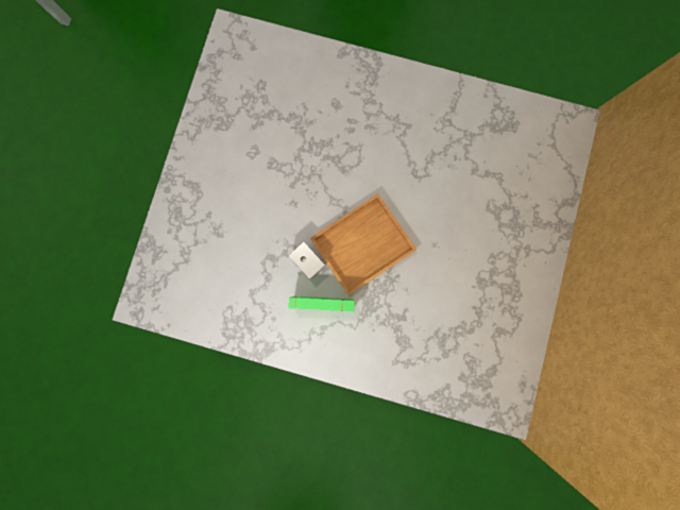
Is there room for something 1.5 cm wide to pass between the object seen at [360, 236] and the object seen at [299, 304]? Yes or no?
no
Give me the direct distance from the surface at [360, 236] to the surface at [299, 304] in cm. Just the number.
23.8
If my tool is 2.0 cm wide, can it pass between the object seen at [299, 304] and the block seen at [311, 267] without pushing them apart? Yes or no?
yes
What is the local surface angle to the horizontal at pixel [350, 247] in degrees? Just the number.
0
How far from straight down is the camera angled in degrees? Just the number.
5
